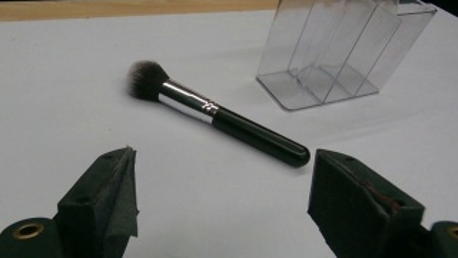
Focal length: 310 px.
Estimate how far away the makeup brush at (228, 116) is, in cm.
24.8
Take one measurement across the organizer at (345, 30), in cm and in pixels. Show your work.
Actual size ~ 13.2 cm
Edge pixels: (265, 47), (410, 47)
Size in the image = 410 - 265 = 145 px
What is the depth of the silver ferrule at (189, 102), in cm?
26.1
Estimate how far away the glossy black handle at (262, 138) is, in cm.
23.3
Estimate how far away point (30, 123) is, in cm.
23.1
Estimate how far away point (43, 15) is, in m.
0.381
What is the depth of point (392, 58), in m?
0.286
